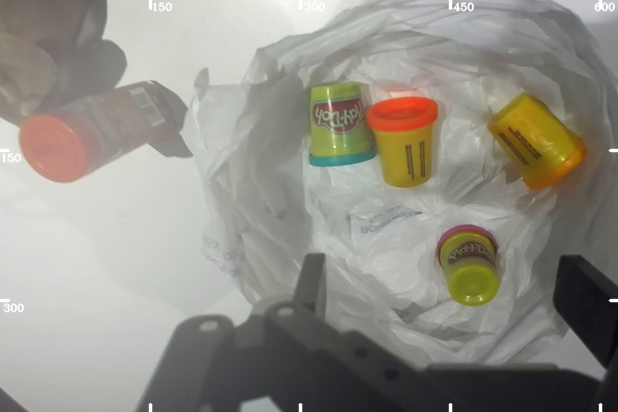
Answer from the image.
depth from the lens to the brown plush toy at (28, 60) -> 275 mm
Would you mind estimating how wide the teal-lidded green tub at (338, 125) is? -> 40 mm
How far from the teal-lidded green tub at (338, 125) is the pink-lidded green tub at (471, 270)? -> 146 mm
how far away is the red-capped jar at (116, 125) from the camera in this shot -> 286 mm
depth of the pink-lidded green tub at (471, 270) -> 325 mm
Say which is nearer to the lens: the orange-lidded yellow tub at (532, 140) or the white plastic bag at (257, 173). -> the orange-lidded yellow tub
